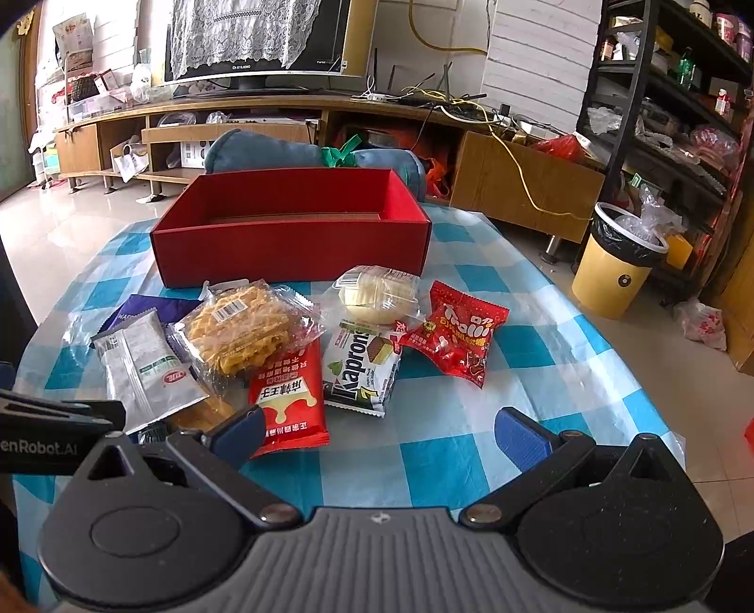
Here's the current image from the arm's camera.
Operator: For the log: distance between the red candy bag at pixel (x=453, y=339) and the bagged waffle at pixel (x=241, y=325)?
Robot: 17.0 centimetres.
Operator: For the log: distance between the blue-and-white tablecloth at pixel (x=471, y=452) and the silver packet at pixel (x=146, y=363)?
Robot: 24.6 centimetres.
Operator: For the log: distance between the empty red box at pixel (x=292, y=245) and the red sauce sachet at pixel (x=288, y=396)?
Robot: 16.0 centimetres.
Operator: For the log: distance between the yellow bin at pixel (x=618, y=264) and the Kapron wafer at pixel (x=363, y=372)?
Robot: 87.4 centimetres.
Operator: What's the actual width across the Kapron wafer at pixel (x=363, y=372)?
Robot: 5.7 centimetres.
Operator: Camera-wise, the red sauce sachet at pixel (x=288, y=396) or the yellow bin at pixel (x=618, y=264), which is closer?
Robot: The red sauce sachet.
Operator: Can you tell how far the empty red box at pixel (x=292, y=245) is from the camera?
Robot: 32.9 centimetres.
